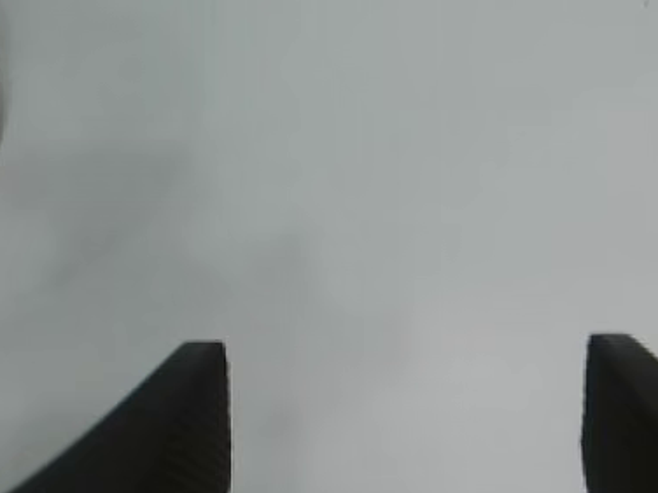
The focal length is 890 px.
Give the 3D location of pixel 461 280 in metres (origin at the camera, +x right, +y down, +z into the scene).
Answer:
(0.054, 0.014, 0.368)

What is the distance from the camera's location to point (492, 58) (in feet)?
1.464

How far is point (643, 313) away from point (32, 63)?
0.322m

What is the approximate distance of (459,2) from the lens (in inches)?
18.67

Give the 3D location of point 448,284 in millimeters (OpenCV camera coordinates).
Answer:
(49, 15, 368)

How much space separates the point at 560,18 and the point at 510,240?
0.151 m

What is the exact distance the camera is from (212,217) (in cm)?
39.8

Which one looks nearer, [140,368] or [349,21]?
[140,368]

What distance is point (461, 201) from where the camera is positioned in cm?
39.3

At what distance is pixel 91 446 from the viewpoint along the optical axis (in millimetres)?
94

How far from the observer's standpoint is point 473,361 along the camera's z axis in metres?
0.347

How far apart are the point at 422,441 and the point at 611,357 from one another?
228 millimetres

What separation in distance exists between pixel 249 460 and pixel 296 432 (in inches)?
0.75

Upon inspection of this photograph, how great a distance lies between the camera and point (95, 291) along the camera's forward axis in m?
0.380

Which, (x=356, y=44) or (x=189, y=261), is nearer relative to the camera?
(x=189, y=261)

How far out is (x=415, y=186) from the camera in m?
0.400

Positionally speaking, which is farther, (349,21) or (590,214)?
(349,21)

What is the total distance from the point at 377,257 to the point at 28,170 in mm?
169

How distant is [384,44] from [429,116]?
0.187ft

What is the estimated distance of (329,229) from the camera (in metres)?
0.389

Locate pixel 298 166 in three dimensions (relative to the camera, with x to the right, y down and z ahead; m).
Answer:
(-0.014, -0.037, 0.412)
